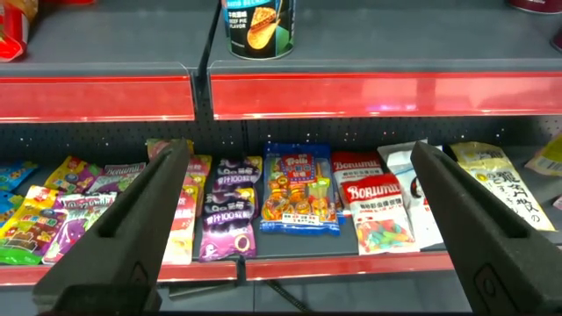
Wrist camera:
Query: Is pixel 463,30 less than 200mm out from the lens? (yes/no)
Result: no
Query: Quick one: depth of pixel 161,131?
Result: roughly 718mm
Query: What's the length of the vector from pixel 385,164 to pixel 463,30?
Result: roughly 392mm
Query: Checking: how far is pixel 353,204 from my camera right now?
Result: roughly 615mm
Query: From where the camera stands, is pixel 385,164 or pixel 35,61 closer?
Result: pixel 35,61
